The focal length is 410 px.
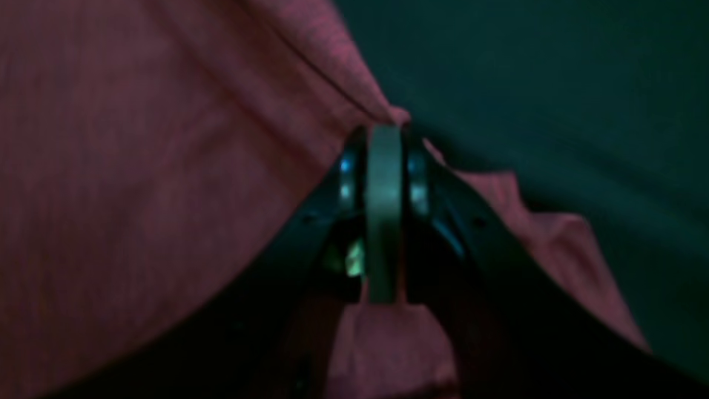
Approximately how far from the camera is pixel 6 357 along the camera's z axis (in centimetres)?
17.9

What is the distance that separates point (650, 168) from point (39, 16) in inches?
10.01

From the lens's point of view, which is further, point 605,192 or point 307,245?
point 605,192

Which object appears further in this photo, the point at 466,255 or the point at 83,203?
the point at 83,203

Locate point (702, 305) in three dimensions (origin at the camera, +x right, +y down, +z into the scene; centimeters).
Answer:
(13.9, 4.2, 15.0)

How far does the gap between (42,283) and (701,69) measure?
0.279m

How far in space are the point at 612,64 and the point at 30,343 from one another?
0.261 meters

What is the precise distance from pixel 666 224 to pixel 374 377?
5.08 inches

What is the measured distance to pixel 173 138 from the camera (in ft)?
0.562

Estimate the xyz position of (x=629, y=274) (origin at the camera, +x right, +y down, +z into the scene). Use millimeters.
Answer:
(109, 30, 152)

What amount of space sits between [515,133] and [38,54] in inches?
7.70

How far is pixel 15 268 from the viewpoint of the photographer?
0.178m

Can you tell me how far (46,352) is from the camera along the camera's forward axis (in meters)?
0.177

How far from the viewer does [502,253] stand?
0.069 meters

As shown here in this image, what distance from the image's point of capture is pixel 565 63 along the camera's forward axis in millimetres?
153

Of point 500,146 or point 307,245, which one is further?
point 500,146

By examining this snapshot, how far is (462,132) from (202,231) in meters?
0.111

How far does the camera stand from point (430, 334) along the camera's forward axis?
15.2 cm

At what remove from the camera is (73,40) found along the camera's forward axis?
174mm

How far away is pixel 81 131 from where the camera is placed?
17.5cm

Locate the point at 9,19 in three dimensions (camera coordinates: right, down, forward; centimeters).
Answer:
(-14.0, -7.4, 17.6)
